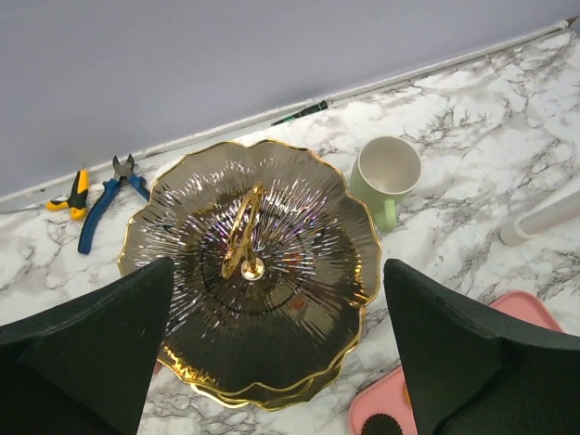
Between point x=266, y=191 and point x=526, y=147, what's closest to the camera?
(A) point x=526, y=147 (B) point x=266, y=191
(B)
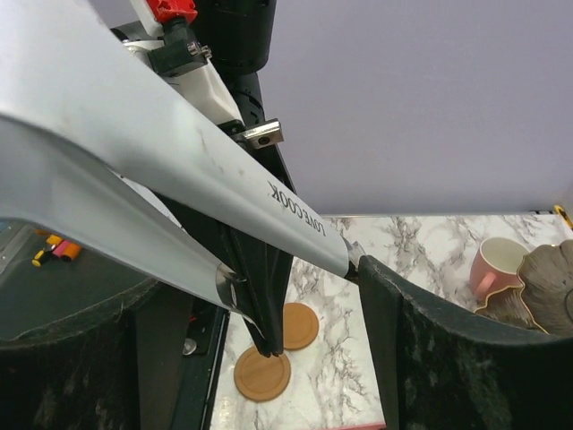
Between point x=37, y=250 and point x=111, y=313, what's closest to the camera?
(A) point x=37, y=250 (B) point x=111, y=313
(B)
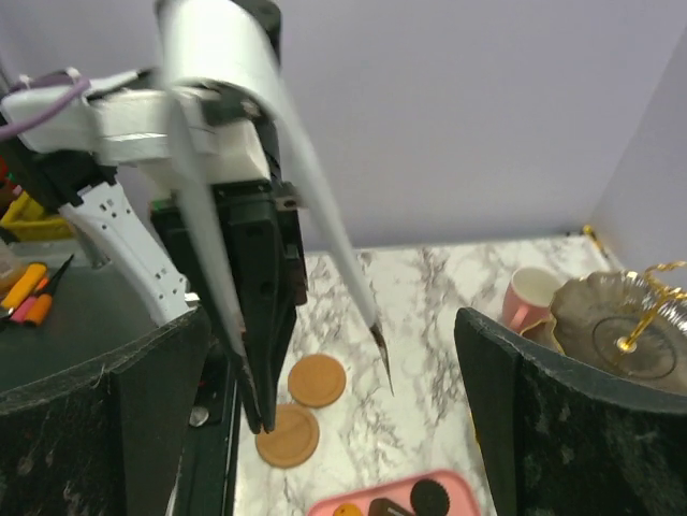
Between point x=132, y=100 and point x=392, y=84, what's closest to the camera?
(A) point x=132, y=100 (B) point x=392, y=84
(A)
